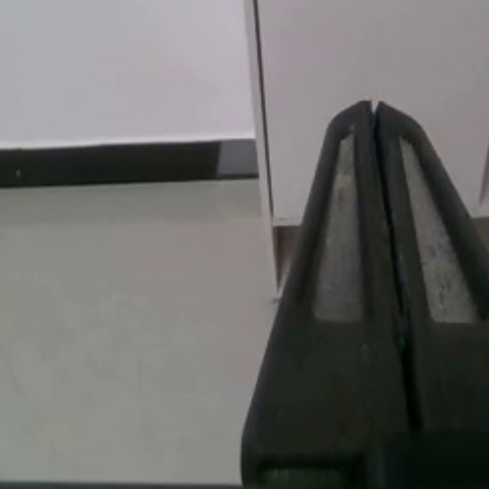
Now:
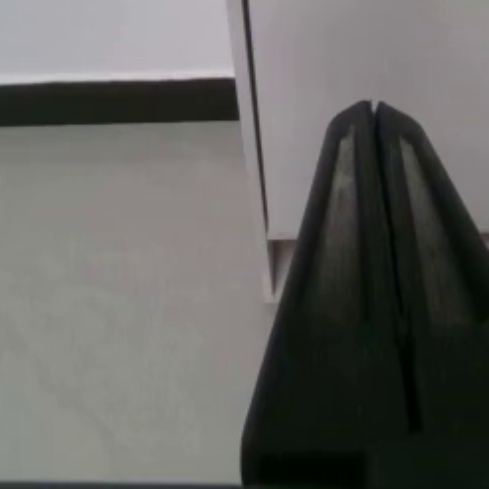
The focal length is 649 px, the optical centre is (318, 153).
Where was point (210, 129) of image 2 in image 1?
[229, 187]
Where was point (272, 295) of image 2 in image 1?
[276, 294]
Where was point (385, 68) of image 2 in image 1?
[349, 68]
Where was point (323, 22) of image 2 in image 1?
[308, 34]
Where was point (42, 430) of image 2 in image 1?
[93, 396]
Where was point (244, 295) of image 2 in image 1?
[256, 297]
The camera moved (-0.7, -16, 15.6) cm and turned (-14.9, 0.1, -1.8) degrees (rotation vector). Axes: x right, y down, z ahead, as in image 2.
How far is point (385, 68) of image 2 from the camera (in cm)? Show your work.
In image 1: (349, 68)
Lens distortion: small
Corrected for the turn = (349, 68) rotated by (14.9, -0.1, 1.8) degrees = (356, -113)
Disparity in y = -113 - 68 = -181 px
Pixels from centre = -113 - 153 = -266 px
Depth = (focal length · move down - pixels from centre · move ahead) / disparity = (649 · (-16) - (-266) · 15.6) / (-181) = (-10384 - (-4149.6)) / (-181) = -6234.4 / (-181) = 34.4 cm
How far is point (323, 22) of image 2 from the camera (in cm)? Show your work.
In image 1: (308, 34)
Lens distortion: small
Corrected for the turn = (308, 34) rotated by (14.9, -0.1, 1.8) degrees = (313, -154)
Disparity in y = -154 - 22 = -176 px
Pixels from centre = -154 - 153 = -307 px
Depth = (focal length · move down - pixels from centre · move ahead) / disparity = (649 · (-16) - (-307) · 15.6) / (-176) = (-10384 - (-4789.2)) / (-176) = -5594.8 / (-176) = 31.8 cm
